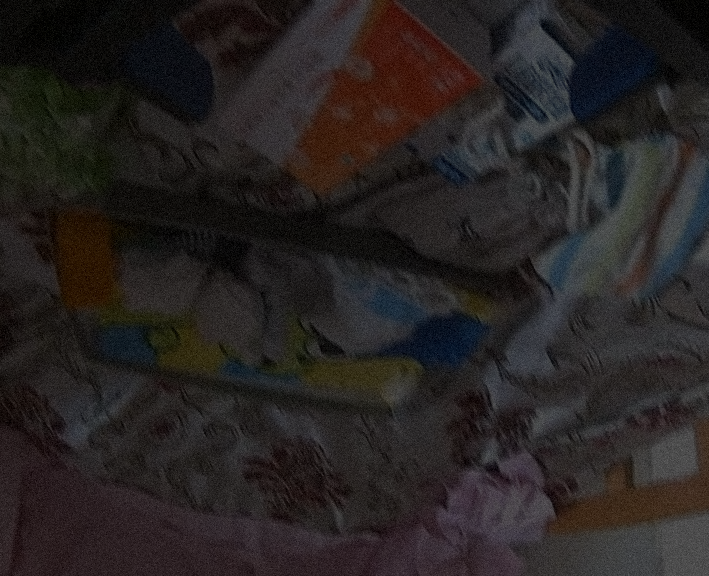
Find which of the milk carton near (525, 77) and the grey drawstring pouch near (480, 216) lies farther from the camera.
grey drawstring pouch

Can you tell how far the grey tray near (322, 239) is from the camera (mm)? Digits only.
396

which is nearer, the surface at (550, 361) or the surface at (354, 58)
surface at (354, 58)

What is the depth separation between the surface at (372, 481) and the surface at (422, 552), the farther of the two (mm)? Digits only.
217

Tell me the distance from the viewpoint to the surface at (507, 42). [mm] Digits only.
226

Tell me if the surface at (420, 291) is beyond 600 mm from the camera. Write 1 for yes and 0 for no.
0

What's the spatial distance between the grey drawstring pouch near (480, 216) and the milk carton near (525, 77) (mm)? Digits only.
103

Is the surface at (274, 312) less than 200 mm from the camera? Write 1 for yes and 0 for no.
0

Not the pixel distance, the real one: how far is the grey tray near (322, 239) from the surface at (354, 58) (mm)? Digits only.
180

